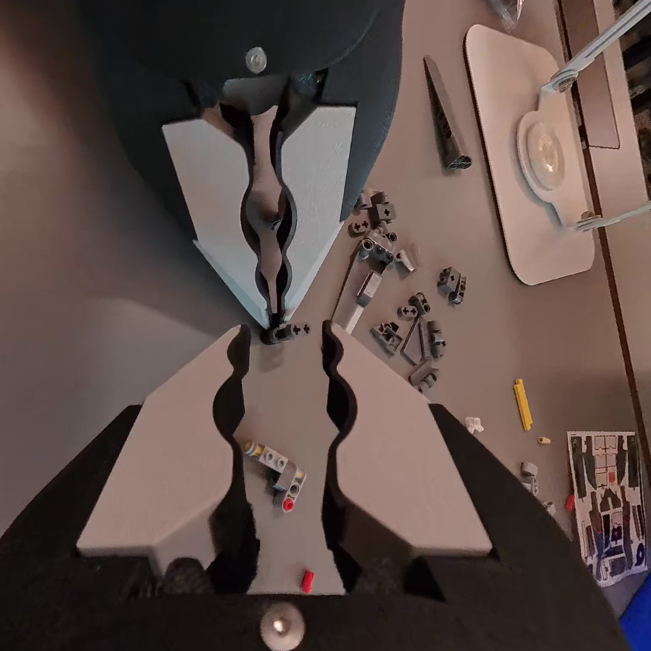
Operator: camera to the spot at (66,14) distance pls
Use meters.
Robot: The spot at (66,14) sits about 0.170 m away.
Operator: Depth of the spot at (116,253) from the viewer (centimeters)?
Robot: Around 16.4 cm.
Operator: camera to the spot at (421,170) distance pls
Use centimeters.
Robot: Close to 30.2 cm.
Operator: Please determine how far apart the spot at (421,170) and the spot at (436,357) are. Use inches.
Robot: They're about 5.5 in apart.
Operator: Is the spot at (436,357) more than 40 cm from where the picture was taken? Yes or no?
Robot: No.
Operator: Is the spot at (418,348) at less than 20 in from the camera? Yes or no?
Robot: Yes.
